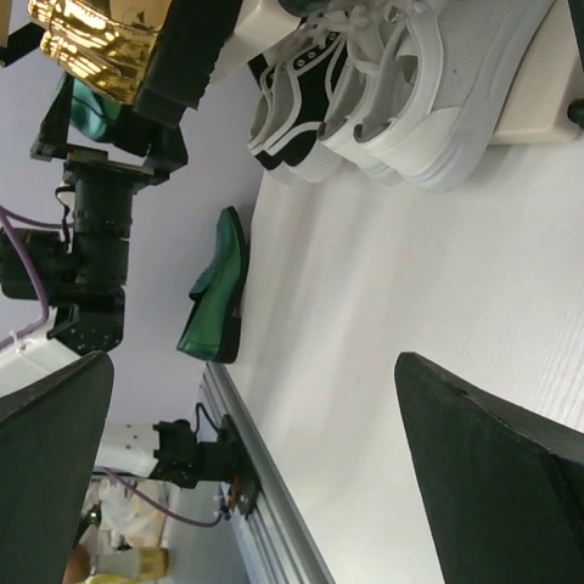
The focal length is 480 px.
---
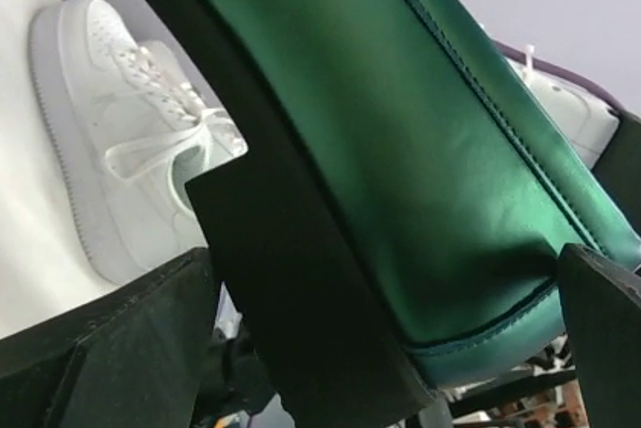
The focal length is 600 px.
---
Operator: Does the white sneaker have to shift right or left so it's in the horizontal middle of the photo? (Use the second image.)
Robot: Right
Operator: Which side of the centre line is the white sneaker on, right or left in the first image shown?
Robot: Right
